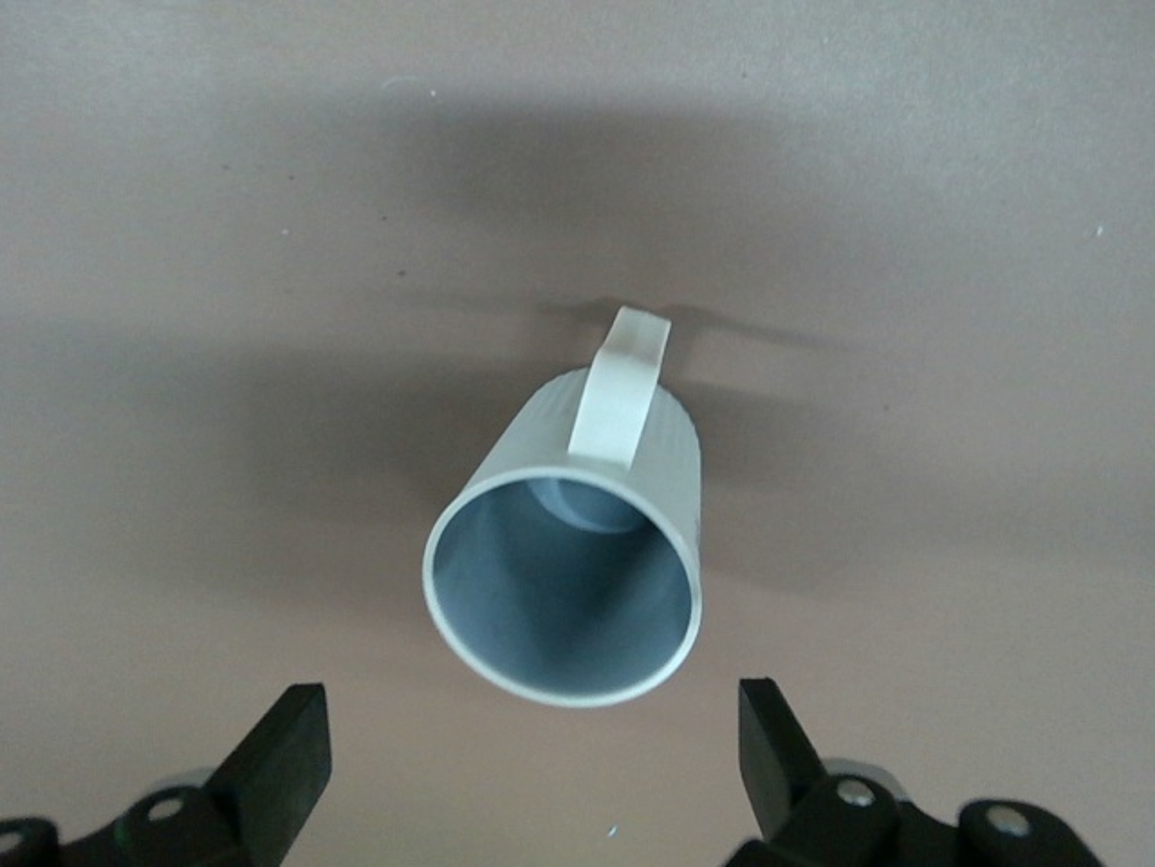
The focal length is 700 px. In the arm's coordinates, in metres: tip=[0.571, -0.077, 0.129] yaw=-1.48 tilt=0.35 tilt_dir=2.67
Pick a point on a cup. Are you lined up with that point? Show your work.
Cup: at (563, 582)
Where the gripper would land: (617, 447)
Offset right in the picture: about -0.015 m
Offset up in the picture: about -0.041 m
Picture right, in the arm's axes = (cos(yaw), sin(yaw)) = (cos(-1.48), sin(-1.48)) = (0.091, -0.996)
Picture up, in the arm's axes = (-sin(yaw), cos(yaw)) = (0.996, 0.091)
Move = offset right * picture right + offset up * picture up = -0.015 * (0.091, -0.996) + (-0.041) * (0.996, 0.091) = (-0.042, 0.011) m
Goal = tip + move = (0.571, -0.077) + (-0.042, 0.011) = (0.529, -0.066) m
Distance to move = sqrt((-0.042)^2 + 0.011^2) = 0.043 m
Lined up (within 0.02 m)? 0.043 >= 0.02, so no
